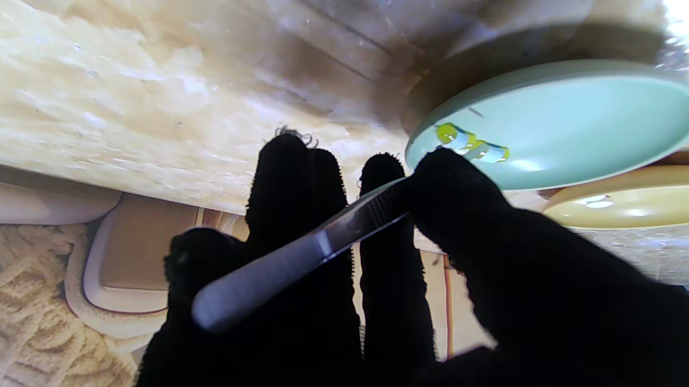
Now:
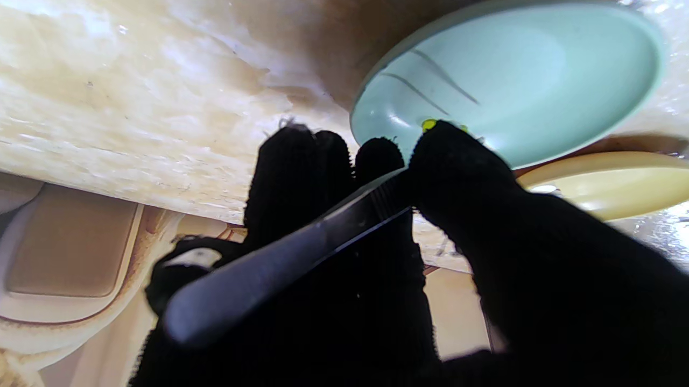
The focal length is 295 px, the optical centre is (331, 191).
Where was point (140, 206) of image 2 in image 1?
[201, 210]
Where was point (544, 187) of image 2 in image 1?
[589, 197]
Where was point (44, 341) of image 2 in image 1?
[134, 328]
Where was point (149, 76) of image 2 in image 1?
[229, 117]
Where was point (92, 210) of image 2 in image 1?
[164, 216]
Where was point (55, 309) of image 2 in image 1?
[141, 302]
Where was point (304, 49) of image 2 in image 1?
[365, 96]
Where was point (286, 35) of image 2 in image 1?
[350, 87]
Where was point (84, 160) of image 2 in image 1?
[161, 175]
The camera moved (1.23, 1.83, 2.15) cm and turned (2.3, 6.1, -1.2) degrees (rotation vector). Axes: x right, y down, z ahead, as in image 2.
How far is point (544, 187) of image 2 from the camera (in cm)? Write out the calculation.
In image 1: (589, 197)
Lens distortion: small
Without the rotation = (589, 197) rotated by (-2.3, -6.1, 1.2) degrees = (538, 213)
Parallax in y = 213 − 187 = 26 px
Pixels from centre = 213 − 191 = 22 px
Depth = (focal length × move down − pixels from centre × move ahead) ÷ parallax = (295 × 1.83 − 22 × 2.15) ÷ 26 = (539.85 − 47.3) ÷ 26 = 492.55 ÷ 26 = 18.9 cm
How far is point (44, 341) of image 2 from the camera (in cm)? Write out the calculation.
In image 1: (134, 328)
Lens distortion: too large to triangulate
Depth ≈ 24.4 cm
